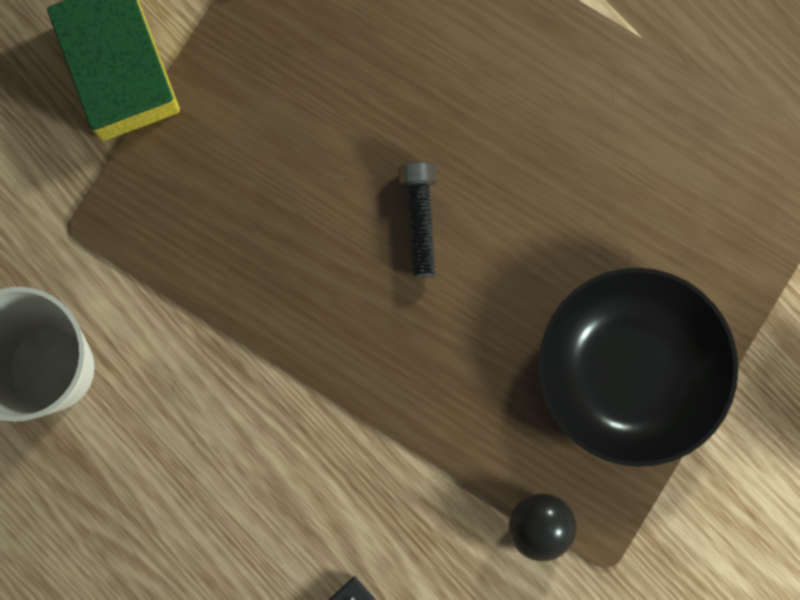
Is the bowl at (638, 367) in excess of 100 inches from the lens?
no
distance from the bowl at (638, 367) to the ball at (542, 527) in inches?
Estimated: 5.0 inches.
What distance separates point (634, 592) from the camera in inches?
That's 43.5 inches.
